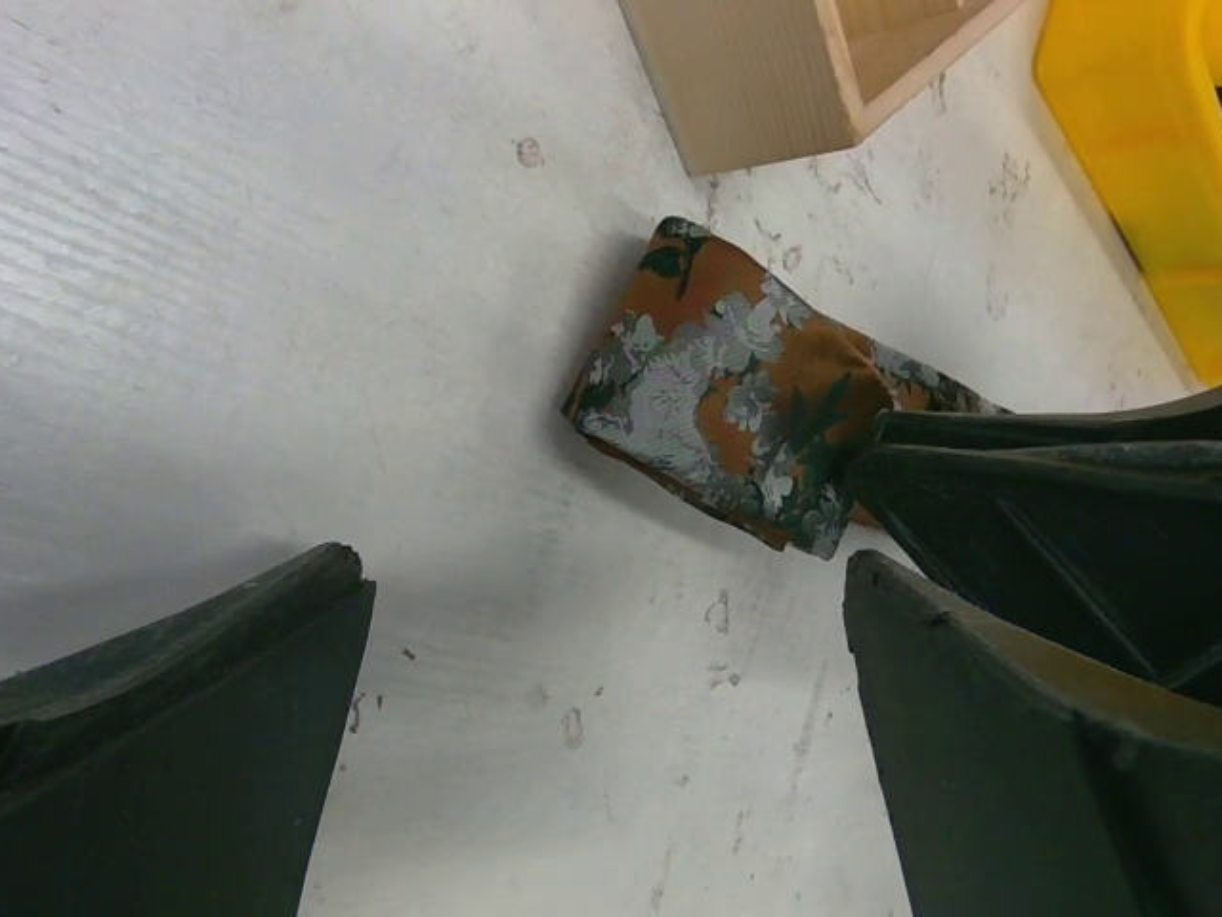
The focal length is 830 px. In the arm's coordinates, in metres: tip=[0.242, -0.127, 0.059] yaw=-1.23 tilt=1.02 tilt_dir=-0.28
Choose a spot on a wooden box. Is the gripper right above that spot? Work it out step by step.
Wooden box: pixel (783, 75)
Spot straight below the gripper: (451, 522)
Gap right in the image ≈ 0.061 m
Gap up in the image ≈ 0.100 m
Image right, in the arm's axes = (cos(yaw), sin(yaw)) = (cos(-1.23), sin(-1.23)) = (0.334, -0.942)
Image up, in the arm's axes = (-sin(yaw), cos(yaw)) = (0.942, 0.334)
Move = gap right * image right + gap up * image up = 0.061 * (0.334, -0.942) + 0.100 * (0.942, 0.334) = (0.115, -0.024) m
Goal = tip + move = (0.242, -0.127) + (0.115, -0.024) = (0.357, -0.151) m
Length of the move = sqrt(0.115^2 + (-0.024)^2) = 0.117 m
Lined up (within 0.02 m)? 0.117 >= 0.02, so no
